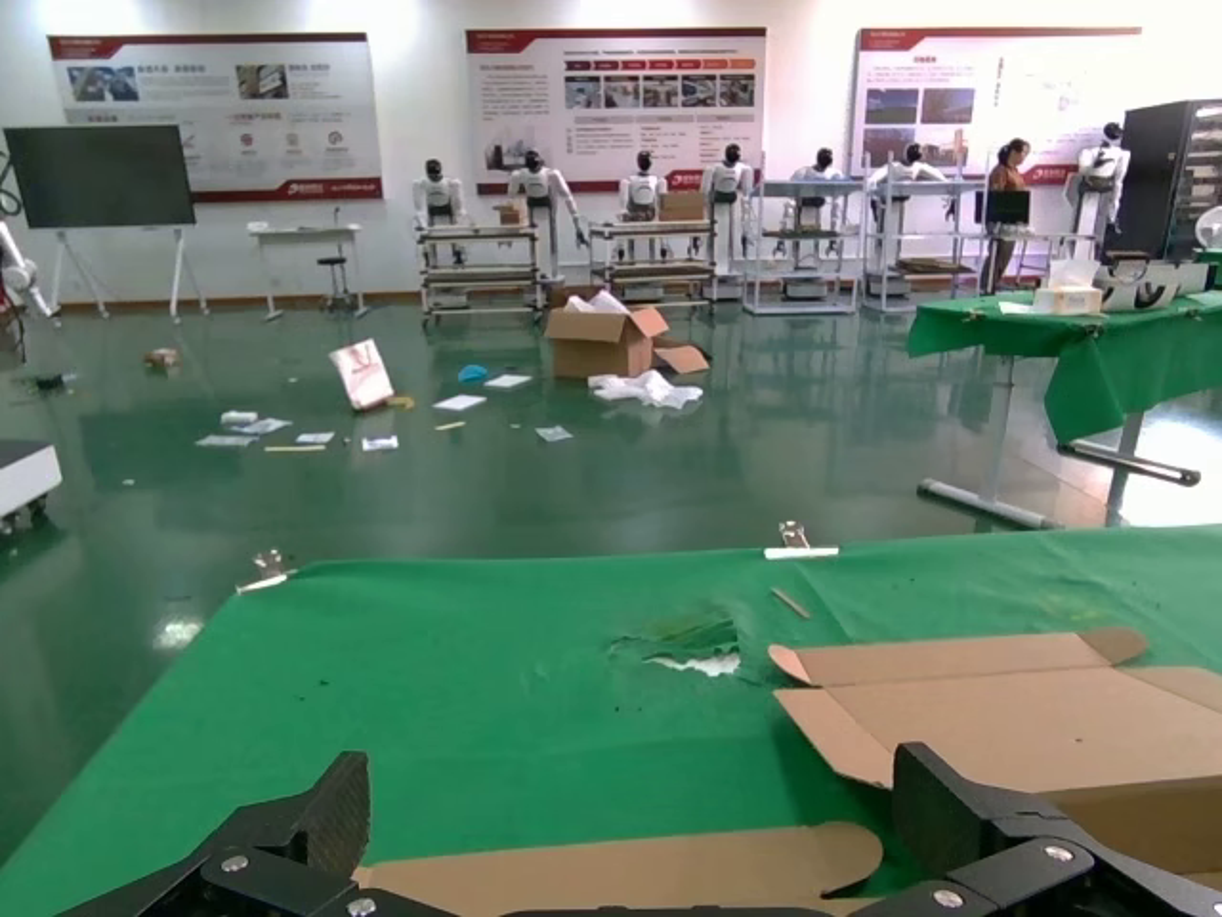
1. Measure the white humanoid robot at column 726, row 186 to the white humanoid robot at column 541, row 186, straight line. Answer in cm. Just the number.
174.9
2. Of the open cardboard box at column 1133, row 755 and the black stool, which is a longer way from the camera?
black stool
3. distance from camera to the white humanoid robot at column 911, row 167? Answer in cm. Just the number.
701.0
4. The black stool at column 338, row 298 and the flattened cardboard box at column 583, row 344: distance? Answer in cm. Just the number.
384.9
